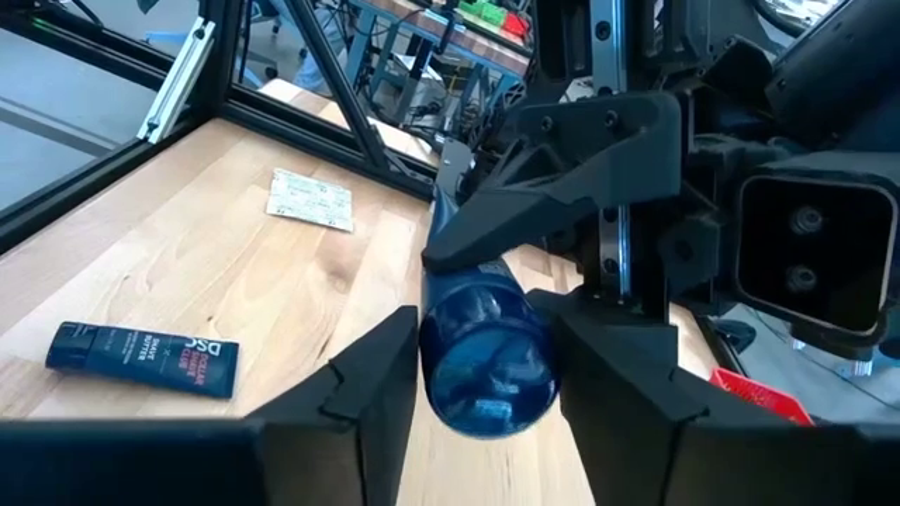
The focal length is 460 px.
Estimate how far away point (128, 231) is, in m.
0.38
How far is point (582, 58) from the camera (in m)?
0.17
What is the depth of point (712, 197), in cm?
14.9
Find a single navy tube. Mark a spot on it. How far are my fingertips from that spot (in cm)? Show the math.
Where the fingertips would meet: at (491, 328), depth ≈ 10.9 cm
Single navy tube: at (478, 345), depth ≈ 9.0 cm
Ahead = object depth - fingertip depth = 9.0 - 10.9 = -1.9 cm
Right of the fingertips ≈ -0.4 cm
Down from the fingertips ≈ 0.0 cm
Straight-line distance = √(ahead² + right² + down²) = √((-1.9)² + (-0.4)² + 0.0²) = 1.9 cm
